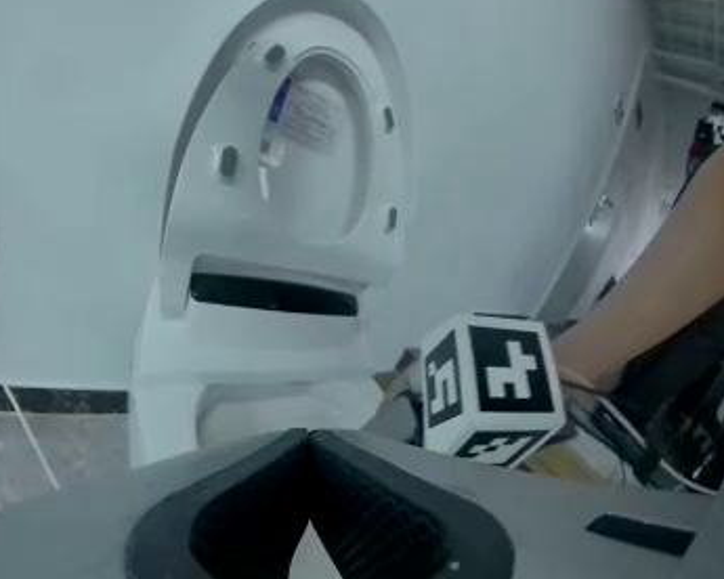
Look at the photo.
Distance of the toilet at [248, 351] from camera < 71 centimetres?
Yes.
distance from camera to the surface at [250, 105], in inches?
13.9 inches.
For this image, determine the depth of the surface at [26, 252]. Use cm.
35.8 centimetres.
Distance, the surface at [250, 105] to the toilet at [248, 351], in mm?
340 millimetres.
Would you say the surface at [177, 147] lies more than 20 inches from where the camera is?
No.
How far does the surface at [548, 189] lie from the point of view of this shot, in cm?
138.9 centimetres.
